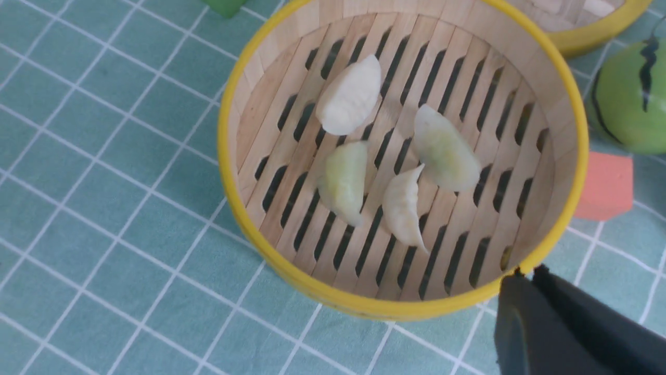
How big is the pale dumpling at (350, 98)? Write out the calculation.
Physical size ≈ 5.7 cm
Opposite edges: (325, 130), (379, 63)
Apparent size = √((379 − 325)² + (130 − 63)²) = 86 px
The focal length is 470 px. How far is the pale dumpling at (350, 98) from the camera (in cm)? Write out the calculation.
Distance from the camera = focal length × physical size / apparent size = 470 × 5.7 / 86 = 31.2 cm
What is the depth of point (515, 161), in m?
0.314
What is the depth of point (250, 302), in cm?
31.5
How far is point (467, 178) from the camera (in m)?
0.289
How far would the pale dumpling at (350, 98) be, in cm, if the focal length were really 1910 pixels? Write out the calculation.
Distance from the camera = focal length × physical size / apparent size = 1910 × 5.7 / 86 = 126.6 cm
